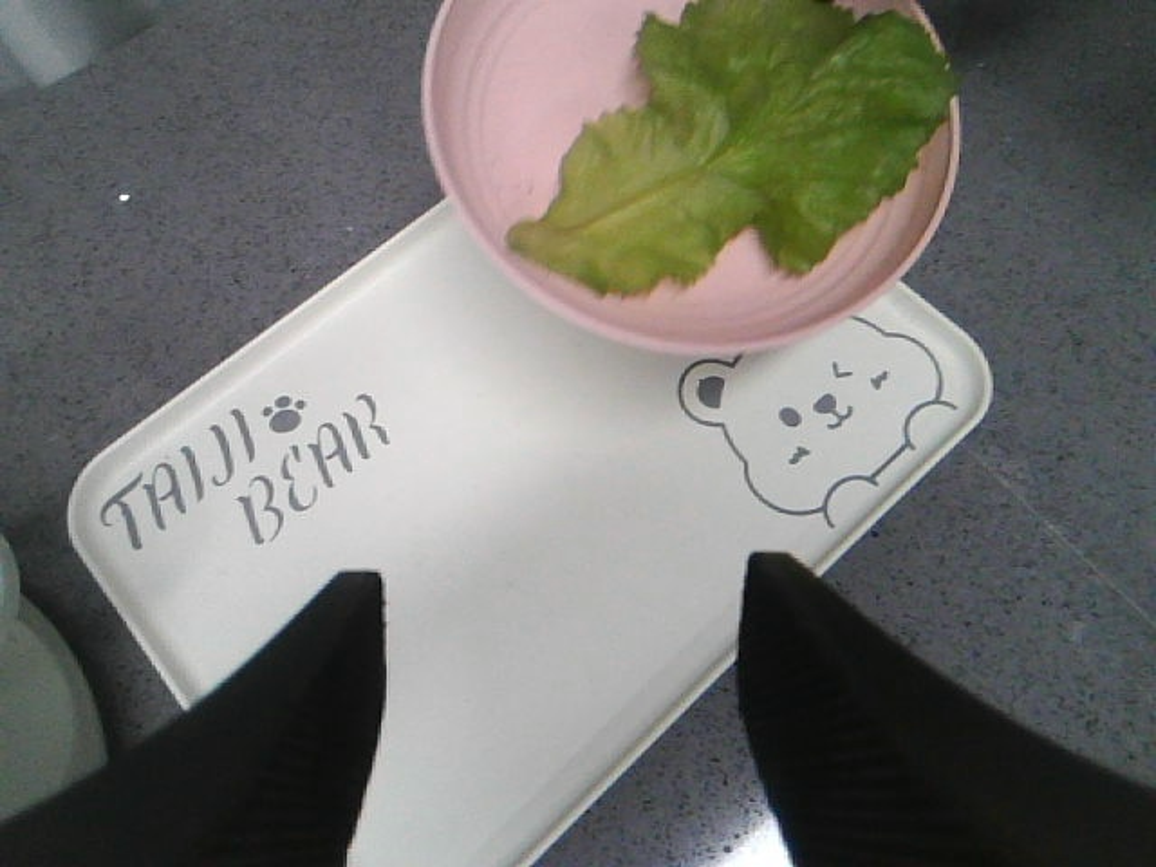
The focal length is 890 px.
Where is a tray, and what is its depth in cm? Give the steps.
Pixel: (560, 495)
Endpoints: (338, 280), (722, 669)
Size in the image = sqrt((722 - 338)**2 + (669 - 280)**2) = 547 px
Physical size ~ 25.9 cm
Distance = focal length * physical size / size in the image = 890 * 25.9 / 547 = 42.1 cm
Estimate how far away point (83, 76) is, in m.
0.527
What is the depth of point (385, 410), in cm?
42.8
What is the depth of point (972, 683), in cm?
37.3
